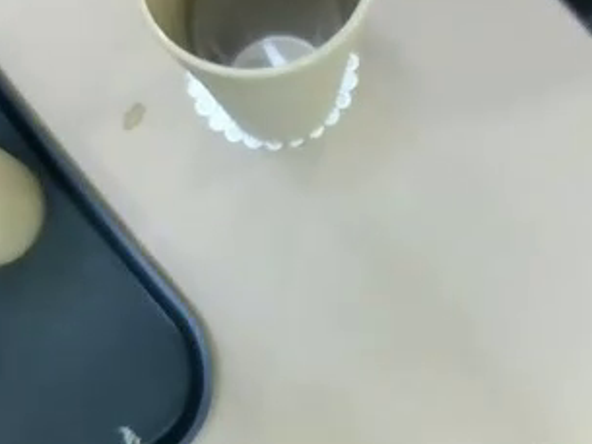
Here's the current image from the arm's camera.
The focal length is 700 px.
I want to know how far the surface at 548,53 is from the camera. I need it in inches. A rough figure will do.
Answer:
15 inches
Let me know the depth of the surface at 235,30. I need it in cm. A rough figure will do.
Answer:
37 centimeters
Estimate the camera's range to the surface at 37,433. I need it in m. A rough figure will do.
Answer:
0.38 meters
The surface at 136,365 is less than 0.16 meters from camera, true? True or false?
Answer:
False
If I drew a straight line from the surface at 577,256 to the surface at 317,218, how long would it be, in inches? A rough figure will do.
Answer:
6 inches
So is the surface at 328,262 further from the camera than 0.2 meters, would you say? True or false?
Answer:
True
